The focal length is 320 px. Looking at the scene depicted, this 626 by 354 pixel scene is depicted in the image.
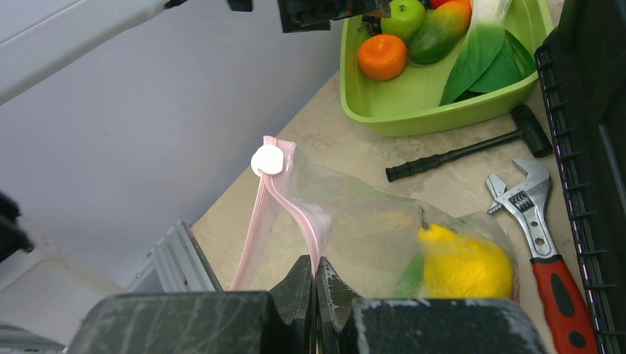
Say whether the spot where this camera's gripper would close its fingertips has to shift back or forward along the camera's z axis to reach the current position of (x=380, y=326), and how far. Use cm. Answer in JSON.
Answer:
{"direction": "back", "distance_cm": 11.3}

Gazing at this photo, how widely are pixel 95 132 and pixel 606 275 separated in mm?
625

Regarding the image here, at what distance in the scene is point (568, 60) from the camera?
30.0 centimetres

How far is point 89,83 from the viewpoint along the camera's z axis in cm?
45.0

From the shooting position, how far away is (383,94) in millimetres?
556

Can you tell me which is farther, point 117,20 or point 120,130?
point 120,130

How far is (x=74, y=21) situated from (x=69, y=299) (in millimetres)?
213

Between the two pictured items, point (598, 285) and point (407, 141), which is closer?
point (598, 285)

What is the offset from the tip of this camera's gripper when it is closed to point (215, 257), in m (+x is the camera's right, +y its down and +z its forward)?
(-0.184, 0.103, 0.431)

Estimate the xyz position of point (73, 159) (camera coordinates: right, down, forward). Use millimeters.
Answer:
(-376, -33, 487)

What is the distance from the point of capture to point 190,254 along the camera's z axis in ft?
1.984

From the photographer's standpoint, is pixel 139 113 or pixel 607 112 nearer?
pixel 607 112

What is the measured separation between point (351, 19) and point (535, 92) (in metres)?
0.334

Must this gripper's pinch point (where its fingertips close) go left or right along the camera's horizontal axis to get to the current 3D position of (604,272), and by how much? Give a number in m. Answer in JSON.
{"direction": "right", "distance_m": 0.214}

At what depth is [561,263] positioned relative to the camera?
328 millimetres

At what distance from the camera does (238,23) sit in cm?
52.4

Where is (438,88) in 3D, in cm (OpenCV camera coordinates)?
(19.1, -14.6, 50.7)

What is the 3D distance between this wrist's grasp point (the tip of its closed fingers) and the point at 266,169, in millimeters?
48

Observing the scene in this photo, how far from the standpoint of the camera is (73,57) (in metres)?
0.206

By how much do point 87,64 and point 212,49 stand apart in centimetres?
17.7

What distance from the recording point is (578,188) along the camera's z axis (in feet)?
0.868

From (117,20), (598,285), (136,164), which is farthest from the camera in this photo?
(136,164)

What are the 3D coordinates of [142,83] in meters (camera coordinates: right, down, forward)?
(-0.270, -0.150, 0.488)

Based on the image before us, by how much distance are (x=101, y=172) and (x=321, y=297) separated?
559 mm

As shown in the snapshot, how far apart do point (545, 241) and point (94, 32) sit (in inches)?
17.63

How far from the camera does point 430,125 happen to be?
44.6 centimetres

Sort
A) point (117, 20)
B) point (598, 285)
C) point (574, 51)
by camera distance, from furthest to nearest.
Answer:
point (574, 51) > point (598, 285) > point (117, 20)
